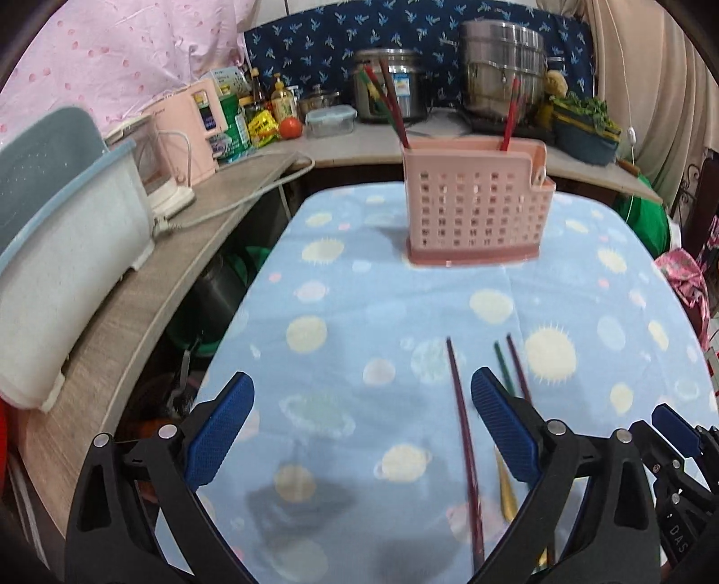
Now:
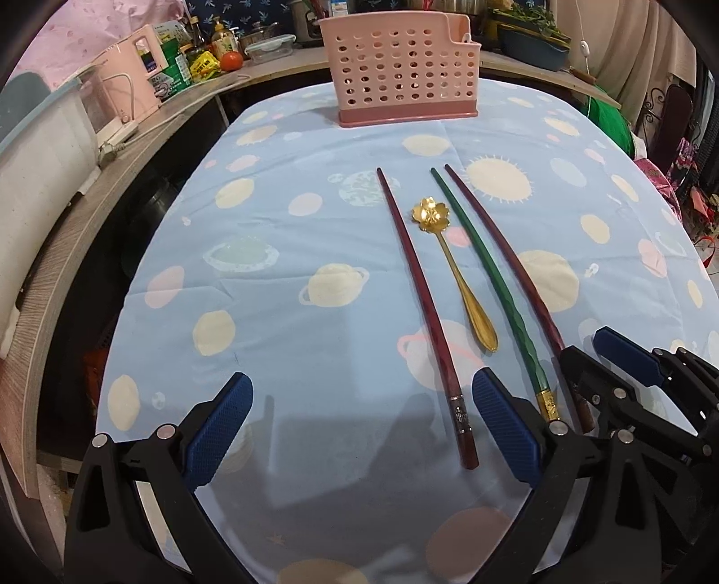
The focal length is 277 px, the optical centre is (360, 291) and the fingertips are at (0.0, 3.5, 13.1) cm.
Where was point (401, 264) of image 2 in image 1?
[458, 448]
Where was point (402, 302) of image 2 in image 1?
[454, 481]
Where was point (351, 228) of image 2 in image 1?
[420, 409]
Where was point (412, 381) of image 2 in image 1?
[451, 538]
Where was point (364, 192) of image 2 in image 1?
[434, 367]
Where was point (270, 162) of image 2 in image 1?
[341, 303]
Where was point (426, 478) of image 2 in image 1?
out of view
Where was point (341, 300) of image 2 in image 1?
[408, 477]
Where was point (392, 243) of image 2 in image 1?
[453, 428]
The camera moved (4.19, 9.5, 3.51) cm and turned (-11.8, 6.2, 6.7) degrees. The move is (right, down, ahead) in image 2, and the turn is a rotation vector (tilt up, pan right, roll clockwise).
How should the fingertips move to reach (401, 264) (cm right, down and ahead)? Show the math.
In image 1: (458, 448)
Lens distortion: too large to triangulate
Depth ≈ 18.0 cm
Right of the camera = (x - centre x) * depth / focal length = (401 - 360) * 18.0 / 277 = 2.7 cm
Down from the camera = (y - centre y) * depth / focal length = (264 - 291) * 18.0 / 277 = -1.8 cm
From the fingertips = (right, down, depth) - fingertips = (2.7, -1.8, 18.0) - (0.0, 3.5, 13.1) = (2.7, -5.3, 4.9) cm
Between the fingers? no
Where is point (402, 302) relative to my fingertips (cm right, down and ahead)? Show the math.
In image 1: (454, 481)
Lens distortion: too large to triangulate
Depth ≈ 16.5 cm
Right of the camera = (x - centre x) * depth / focal length = (402 - 360) * 16.5 / 277 = 2.5 cm
Down from the camera = (y - centre y) * depth / focal length = (302 - 291) * 16.5 / 277 = 0.7 cm
From the fingertips = (right, down, depth) - fingertips = (2.5, 0.7, 16.5) - (0.0, 3.5, 13.1) = (2.5, -2.8, 3.4) cm
Between the fingers? no
